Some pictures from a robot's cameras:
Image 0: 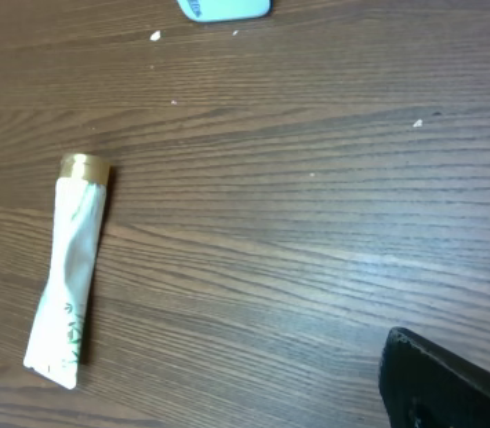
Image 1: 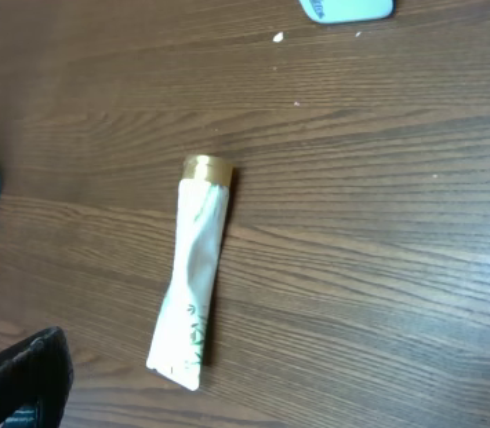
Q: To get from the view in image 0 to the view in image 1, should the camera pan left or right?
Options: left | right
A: left
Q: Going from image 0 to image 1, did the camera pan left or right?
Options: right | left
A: left
